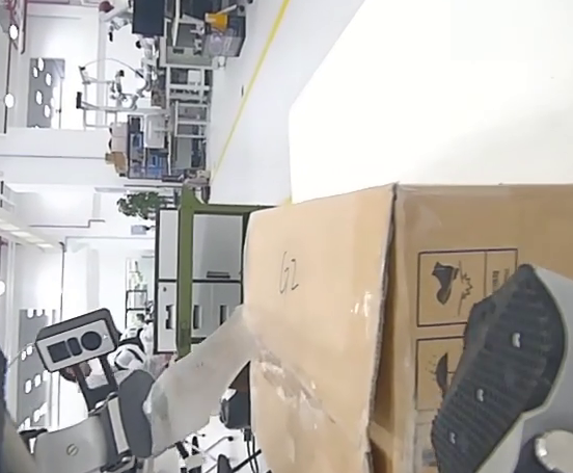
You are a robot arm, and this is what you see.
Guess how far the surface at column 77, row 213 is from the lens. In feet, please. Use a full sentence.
The camera depth at the surface at column 77, row 213 is 21.4ft.
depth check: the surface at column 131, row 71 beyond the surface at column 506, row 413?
yes
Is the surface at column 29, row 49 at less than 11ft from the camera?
no
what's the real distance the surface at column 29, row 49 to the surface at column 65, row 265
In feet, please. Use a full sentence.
The surface at column 65, row 265 lies at a distance from the surface at column 29, row 49 of about 9.5ft.
